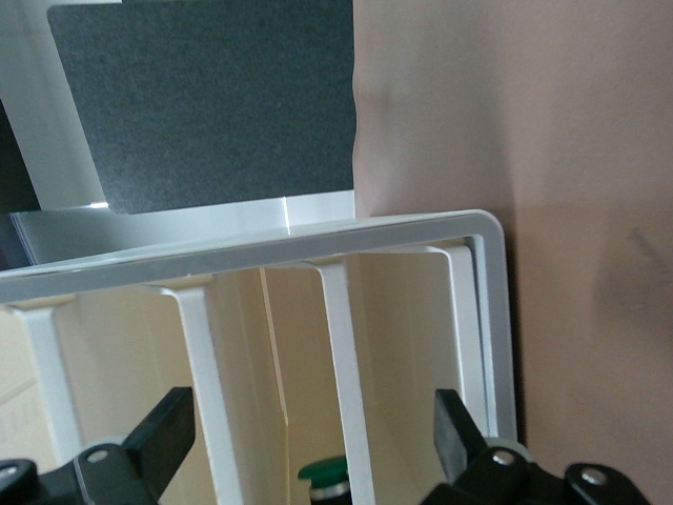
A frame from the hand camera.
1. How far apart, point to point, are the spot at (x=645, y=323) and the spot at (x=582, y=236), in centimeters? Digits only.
3.9
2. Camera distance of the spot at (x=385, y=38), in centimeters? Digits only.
37.8
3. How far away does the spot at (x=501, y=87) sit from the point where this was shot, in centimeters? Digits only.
20.1
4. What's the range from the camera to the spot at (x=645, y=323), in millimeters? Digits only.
134
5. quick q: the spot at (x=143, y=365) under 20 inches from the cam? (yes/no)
Yes
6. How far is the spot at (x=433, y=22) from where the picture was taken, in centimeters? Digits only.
26.9
